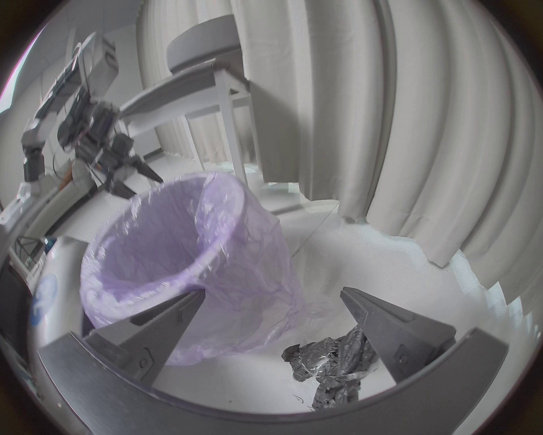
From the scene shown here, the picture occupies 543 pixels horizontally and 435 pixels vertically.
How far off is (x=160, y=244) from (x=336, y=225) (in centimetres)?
45.4

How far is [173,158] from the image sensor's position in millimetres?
1465

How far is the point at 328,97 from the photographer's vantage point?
0.278 m

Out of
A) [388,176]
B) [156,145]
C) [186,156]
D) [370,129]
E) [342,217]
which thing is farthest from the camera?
[156,145]

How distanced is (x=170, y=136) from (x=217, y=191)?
194.7 centimetres

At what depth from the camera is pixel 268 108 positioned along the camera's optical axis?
0.425 meters

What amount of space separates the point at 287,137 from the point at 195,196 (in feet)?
1.345

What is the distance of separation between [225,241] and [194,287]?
0.041 meters

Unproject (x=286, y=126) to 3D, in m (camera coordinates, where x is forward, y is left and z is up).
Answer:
(0.457, -0.056, 0.319)

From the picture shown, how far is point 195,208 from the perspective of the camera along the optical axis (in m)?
0.226

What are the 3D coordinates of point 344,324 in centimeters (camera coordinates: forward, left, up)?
(22.6, -14.5, -20.8)

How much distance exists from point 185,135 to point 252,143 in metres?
0.791

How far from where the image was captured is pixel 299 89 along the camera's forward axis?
0.337 meters

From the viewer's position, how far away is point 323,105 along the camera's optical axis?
0.294 meters

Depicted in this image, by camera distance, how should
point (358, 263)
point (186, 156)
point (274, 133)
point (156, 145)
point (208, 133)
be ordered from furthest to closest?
point (156, 145)
point (186, 156)
point (208, 133)
point (274, 133)
point (358, 263)

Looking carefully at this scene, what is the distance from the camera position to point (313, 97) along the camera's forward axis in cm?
28.4

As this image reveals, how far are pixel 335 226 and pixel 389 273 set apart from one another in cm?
20.3

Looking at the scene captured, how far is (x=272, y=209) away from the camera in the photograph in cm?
53.9

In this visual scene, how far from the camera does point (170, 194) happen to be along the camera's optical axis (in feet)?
0.721

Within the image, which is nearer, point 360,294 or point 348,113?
point 360,294

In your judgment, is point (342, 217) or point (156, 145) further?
point (156, 145)

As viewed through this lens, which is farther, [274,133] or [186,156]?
[186,156]

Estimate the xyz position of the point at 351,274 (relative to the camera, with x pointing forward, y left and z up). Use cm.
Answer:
(30.6, -19.0, -13.4)
